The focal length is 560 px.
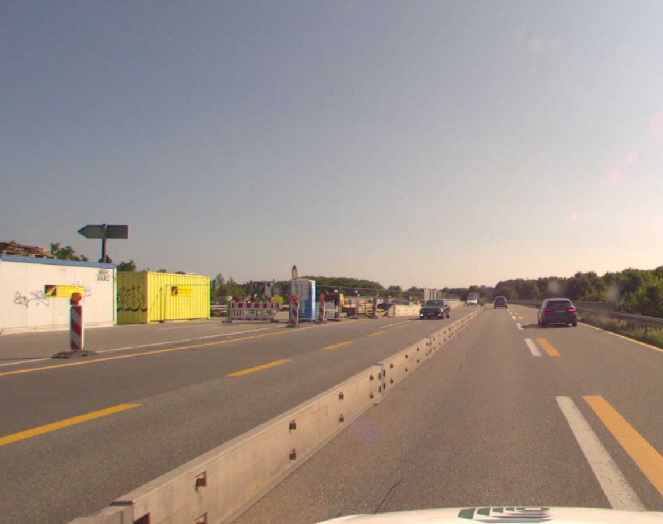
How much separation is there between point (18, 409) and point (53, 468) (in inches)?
143

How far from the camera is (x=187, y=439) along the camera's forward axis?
6856 millimetres

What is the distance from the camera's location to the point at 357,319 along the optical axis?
3628cm

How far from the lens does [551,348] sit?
15.2 metres

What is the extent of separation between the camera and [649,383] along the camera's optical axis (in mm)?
8465

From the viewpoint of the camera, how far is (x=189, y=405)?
9098mm

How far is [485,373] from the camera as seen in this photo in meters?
11.0

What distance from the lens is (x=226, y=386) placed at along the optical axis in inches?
426

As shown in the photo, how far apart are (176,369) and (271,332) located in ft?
35.6

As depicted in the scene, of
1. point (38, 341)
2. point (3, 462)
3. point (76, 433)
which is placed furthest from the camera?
point (38, 341)

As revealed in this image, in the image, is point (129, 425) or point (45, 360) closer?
point (129, 425)

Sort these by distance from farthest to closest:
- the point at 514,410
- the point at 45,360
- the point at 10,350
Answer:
the point at 10,350
the point at 45,360
the point at 514,410

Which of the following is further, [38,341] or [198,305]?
[198,305]

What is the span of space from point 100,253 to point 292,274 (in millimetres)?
12162

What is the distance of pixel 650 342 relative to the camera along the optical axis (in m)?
15.6

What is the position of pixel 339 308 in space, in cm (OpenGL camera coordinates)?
(93, -314, -3987)

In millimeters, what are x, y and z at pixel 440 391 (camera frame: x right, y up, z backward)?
(1820, -2115, -9041)

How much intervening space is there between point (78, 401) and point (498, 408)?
642 cm

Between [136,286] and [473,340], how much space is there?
18771 millimetres

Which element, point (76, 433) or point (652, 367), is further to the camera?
point (652, 367)

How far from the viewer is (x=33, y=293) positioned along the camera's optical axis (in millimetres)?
25088

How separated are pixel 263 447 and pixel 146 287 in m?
28.0

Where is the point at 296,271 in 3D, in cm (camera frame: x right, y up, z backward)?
(-142, -53, -3029)
